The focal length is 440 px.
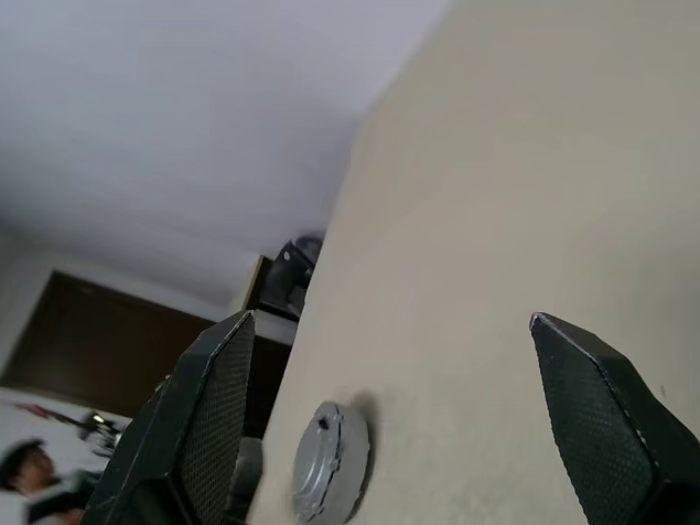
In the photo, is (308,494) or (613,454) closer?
(613,454)

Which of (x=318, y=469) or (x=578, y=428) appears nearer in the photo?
(x=578, y=428)

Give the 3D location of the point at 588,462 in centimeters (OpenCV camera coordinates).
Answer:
(4.3, 3.6, 7.8)

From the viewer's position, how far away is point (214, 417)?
7.5 cm

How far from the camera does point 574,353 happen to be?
85 mm

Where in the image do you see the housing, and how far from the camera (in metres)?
(325, 462), 0.301 metres

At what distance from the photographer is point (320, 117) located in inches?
33.47

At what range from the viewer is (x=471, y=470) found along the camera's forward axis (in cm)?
20.6

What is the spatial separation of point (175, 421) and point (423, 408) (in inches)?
8.71

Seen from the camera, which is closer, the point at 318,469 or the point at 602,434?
the point at 602,434

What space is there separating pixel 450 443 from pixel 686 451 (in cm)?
17.8

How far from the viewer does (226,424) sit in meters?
0.081

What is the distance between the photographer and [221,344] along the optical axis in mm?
84

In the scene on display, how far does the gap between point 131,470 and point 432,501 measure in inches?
7.96

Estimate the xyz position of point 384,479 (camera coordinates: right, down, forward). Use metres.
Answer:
(0.022, 0.137, 0.274)

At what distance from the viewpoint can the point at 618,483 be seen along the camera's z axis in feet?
0.226

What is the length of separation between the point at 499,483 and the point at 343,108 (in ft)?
2.455

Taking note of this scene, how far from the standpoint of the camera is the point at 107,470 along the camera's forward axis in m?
0.063
